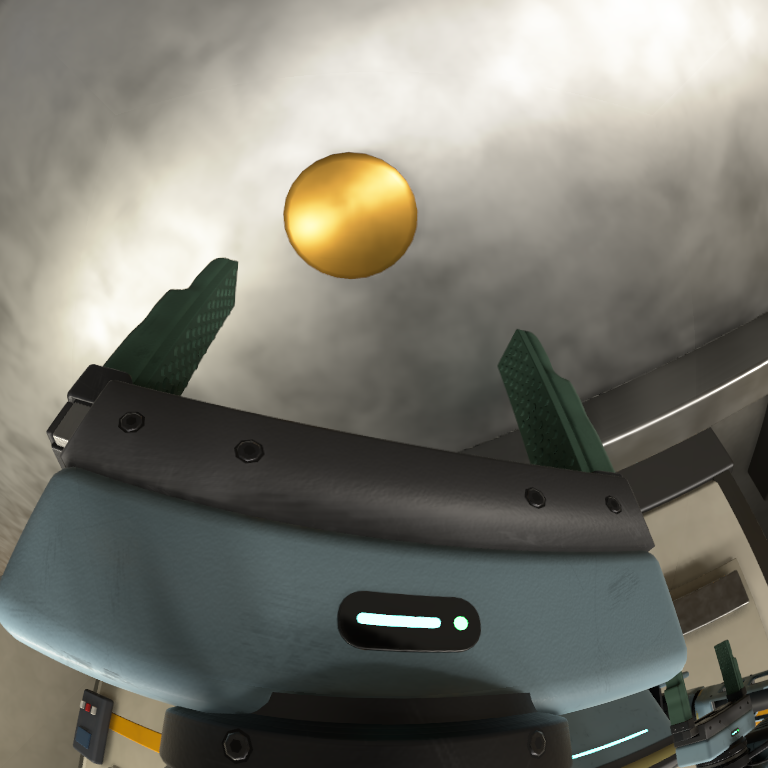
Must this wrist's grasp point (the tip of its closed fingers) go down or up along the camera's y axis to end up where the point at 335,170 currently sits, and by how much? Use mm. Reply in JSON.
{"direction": "up", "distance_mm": 86}

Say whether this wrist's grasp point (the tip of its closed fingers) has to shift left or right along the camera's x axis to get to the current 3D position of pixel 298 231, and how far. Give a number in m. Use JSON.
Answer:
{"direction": "left", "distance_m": 0.046}

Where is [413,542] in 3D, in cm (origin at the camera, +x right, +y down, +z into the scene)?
(0.4, 2.4, 5.6)

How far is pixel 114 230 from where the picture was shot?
0.208 meters

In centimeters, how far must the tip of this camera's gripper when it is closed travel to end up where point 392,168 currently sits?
9.6

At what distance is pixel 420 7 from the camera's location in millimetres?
136

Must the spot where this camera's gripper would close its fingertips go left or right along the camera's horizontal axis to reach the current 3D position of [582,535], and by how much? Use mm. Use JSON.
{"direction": "right", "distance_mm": 39}

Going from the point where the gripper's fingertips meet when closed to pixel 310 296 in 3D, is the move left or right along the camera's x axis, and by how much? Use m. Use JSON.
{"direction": "left", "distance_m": 0.044}

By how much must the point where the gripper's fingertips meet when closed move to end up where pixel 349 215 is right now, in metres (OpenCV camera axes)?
(-0.016, -0.066, 0.054)

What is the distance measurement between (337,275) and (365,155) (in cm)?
7.3

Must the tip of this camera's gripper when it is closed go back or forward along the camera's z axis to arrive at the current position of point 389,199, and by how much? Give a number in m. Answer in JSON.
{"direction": "forward", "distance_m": 0.049}

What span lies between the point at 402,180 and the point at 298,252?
73mm

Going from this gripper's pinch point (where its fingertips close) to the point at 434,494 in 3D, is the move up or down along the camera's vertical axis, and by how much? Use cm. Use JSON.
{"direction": "down", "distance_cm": 4.5}

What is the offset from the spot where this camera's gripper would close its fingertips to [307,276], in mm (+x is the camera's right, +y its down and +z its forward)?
(-45, -40, 86)

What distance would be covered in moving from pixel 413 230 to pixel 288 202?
7.2cm

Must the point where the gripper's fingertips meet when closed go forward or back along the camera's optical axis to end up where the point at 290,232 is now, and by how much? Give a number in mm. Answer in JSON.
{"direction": "forward", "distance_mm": 60}

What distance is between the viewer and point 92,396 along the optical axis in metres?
0.067

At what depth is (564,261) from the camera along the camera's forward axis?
0.227m

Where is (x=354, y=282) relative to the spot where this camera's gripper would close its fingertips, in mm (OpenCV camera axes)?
(-16, -36, 89)

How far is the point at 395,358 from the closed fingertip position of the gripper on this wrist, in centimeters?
12.6
